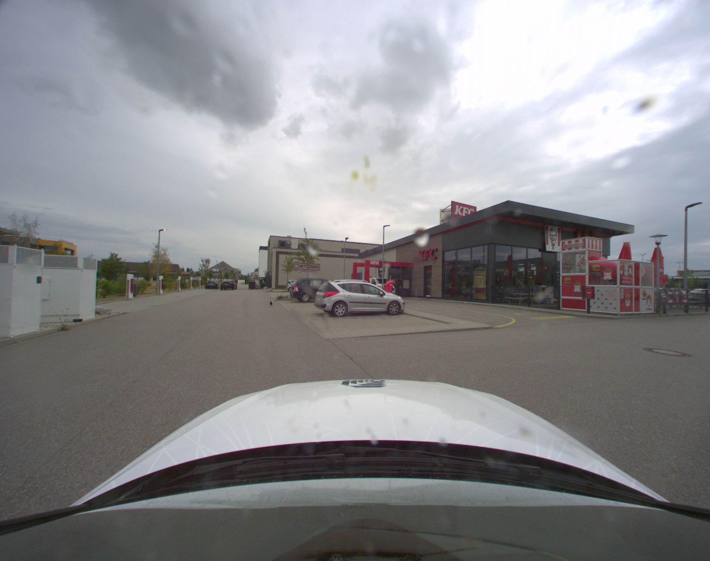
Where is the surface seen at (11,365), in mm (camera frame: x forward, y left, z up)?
(4703, 6171, -1519)

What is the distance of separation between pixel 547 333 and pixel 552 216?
13883 millimetres

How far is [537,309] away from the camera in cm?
1415

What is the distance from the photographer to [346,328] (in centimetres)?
817

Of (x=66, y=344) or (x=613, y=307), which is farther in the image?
(x=613, y=307)

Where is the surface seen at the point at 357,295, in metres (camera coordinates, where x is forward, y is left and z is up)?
(11.15, 0.10, -0.70)

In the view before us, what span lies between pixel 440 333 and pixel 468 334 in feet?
2.67

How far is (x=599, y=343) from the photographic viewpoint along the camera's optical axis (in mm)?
6825

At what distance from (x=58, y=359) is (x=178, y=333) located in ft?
7.98

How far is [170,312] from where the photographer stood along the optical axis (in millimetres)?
12688

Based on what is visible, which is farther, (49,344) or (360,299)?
(360,299)

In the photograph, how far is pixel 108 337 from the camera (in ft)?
23.0

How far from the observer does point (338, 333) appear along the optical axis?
23.6 feet

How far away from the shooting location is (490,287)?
1824 centimetres

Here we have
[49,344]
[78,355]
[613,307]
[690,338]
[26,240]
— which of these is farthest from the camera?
[26,240]

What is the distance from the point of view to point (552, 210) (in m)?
18.1

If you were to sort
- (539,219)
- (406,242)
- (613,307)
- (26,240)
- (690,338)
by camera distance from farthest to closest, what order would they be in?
1. (26,240)
2. (406,242)
3. (539,219)
4. (613,307)
5. (690,338)

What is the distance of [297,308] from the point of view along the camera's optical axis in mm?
13779

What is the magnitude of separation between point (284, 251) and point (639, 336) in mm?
43848

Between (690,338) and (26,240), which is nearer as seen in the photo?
(690,338)

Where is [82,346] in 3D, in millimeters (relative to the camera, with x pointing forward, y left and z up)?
(6076, 6357, -1514)

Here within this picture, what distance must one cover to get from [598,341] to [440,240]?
16788 millimetres

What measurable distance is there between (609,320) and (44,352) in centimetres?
1798
